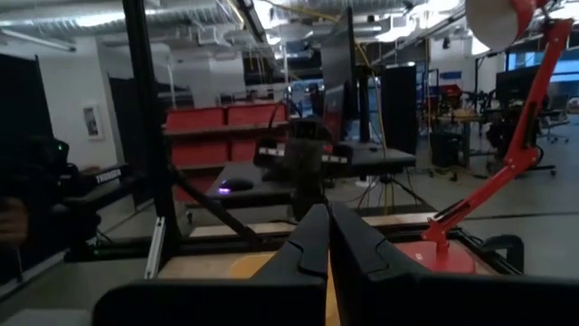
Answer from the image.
At what distance from the camera does the point at (466, 160) appear? Answer in a sentence.
Measured from the camera, the point at (466, 160) is 4.56 metres away.
Estimate how far from the lens the point at (491, 80) is. Answer in a sentence.
Looking through the camera, the point at (491, 80) is about 4.86 metres away.
Would the point at (429, 102) be more than 3.7 metres from the camera in this shot? (yes/no)
yes
